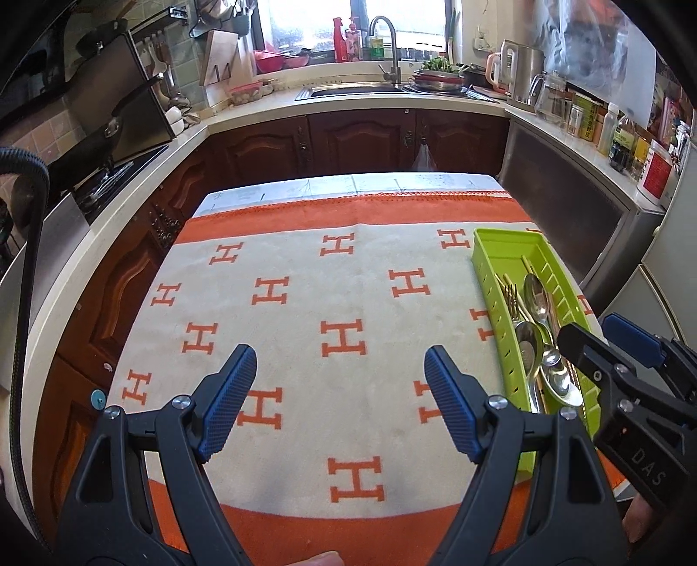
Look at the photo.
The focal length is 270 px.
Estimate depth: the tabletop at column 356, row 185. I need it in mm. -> 511
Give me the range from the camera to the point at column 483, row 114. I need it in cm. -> 75.4
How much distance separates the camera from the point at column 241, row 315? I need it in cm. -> 31.2
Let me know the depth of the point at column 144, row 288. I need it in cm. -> 47.7
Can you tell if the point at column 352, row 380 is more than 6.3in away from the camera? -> Yes
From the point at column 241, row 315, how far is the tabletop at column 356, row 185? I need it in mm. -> 339
